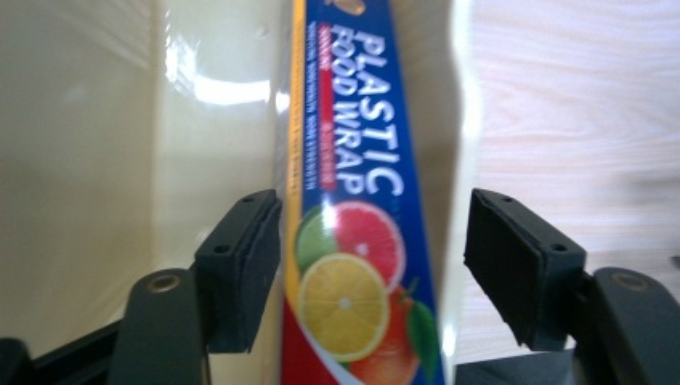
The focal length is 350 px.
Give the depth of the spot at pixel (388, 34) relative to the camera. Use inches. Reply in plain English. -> The spot at pixel (388, 34) is at a depth of 6.3 inches.
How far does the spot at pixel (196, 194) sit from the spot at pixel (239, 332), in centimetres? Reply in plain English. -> A straight line from the spot at pixel (239, 332) to the spot at pixel (196, 194) would be 19.9 centimetres long.
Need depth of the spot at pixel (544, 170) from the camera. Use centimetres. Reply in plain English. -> The spot at pixel (544, 170) appears at a camera distance of 33.3 centimetres.
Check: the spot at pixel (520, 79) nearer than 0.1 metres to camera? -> No
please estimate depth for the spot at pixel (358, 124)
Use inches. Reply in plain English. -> In camera coordinates, the spot at pixel (358, 124) has a depth of 5.4 inches.
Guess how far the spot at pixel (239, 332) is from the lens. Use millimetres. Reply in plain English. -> The spot at pixel (239, 332) lies at roughly 72 millimetres from the camera.
